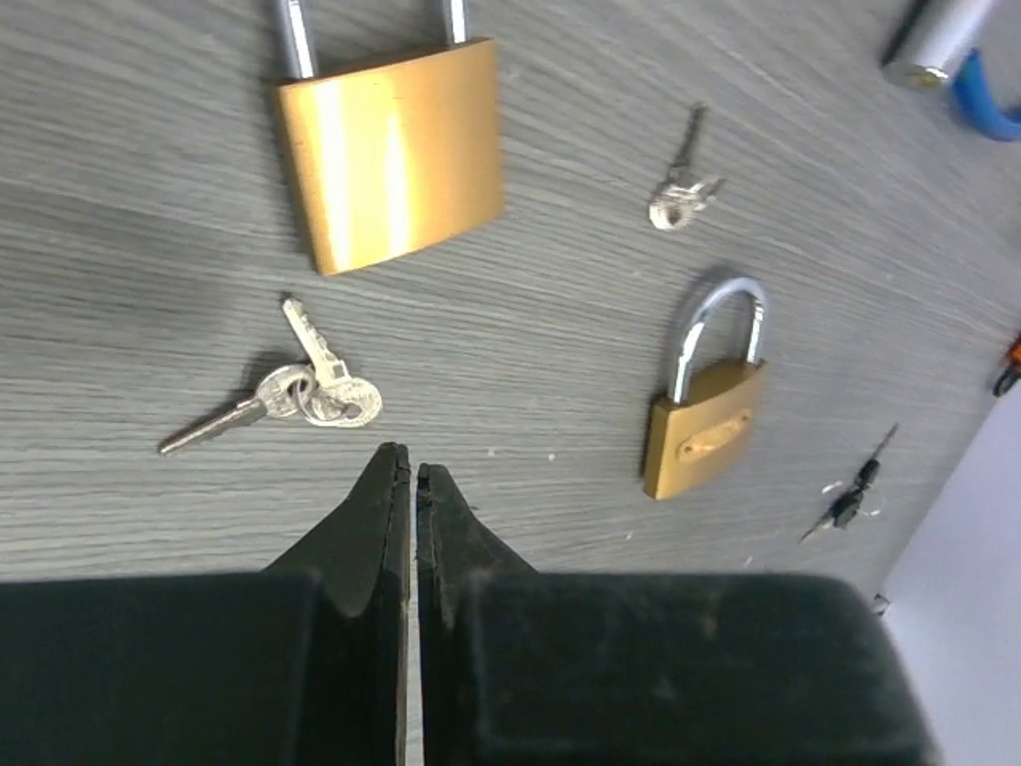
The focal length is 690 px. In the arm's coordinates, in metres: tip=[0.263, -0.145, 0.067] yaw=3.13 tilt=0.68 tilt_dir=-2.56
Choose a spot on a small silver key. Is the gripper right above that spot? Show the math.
Small silver key: pixel (686, 192)
Where the gripper would land: (300, 365)
Error right in the picture ~ 0.153 m
Error up in the picture ~ 0.028 m
Picture right, in the arm's axes = (cos(yaw), sin(yaw)) = (cos(3.13), sin(3.13)) = (-1.000, 0.012)
Picture up, in the arm's axes = (-sin(yaw), cos(yaw)) = (-0.012, -1.000)
Move = error right * picture right + error up * picture up = 0.153 * (-1.000, 0.012) + 0.028 * (-0.012, -1.000) = (-0.153, -0.026) m
New position = tip + move = (0.263, -0.145) + (-0.153, -0.026) = (0.110, -0.171) m
Length of the move = sqrt((-0.153)**2 + (-0.026)**2) = 0.155 m
Lined up (within 0.02 m)? 0.155 >= 0.02, so no
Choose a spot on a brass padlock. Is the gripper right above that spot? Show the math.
Brass padlock: pixel (705, 410)
Where the gripper would land: (300, 365)
Error right in the picture ~ 0.177 m
Error up in the picture ~ -0.067 m
Picture right, in the arm's axes = (cos(yaw), sin(yaw)) = (cos(3.13), sin(3.13)) = (-1.000, 0.012)
Picture up, in the arm's axes = (-sin(yaw), cos(yaw)) = (-0.012, -1.000)
Move = error right * picture right + error up * picture up = 0.177 * (-1.000, 0.012) + (-0.067) * (-0.012, -1.000) = (-0.176, 0.069) m
New position = tip + move = (0.263, -0.145) + (-0.176, 0.069) = (0.087, -0.076) m
Length of the move = sqrt((-0.176)**2 + 0.069**2) = 0.189 m
Lined up (within 0.02 m)? 0.189 >= 0.02, so no
